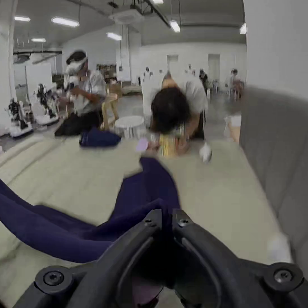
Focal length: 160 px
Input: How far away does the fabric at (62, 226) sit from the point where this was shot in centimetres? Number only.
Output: 44.0
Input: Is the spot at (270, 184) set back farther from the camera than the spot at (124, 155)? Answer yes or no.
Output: No
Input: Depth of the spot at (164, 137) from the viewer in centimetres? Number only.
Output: 86.3
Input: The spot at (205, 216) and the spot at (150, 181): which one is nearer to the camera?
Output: spot at (205, 216)
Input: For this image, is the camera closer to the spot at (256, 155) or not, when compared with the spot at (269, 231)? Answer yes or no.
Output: No
